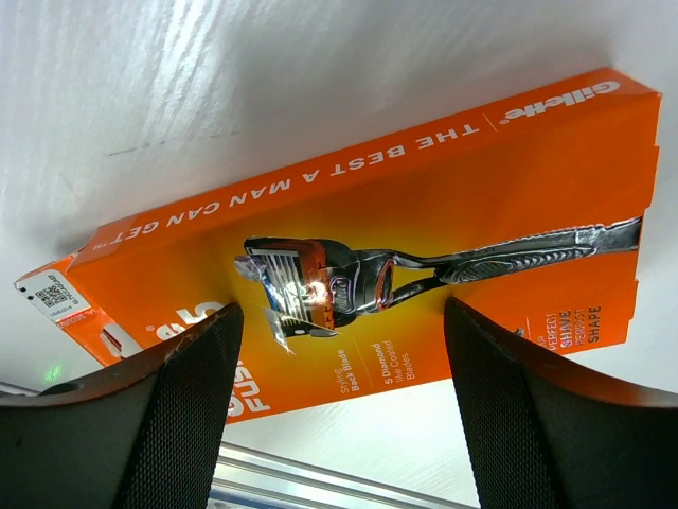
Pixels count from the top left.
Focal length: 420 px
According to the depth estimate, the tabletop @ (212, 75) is 116 mm from the camera.
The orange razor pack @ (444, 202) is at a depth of 116 mm.
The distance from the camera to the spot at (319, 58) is 114 mm.
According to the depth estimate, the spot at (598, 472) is 60 mm from the camera.
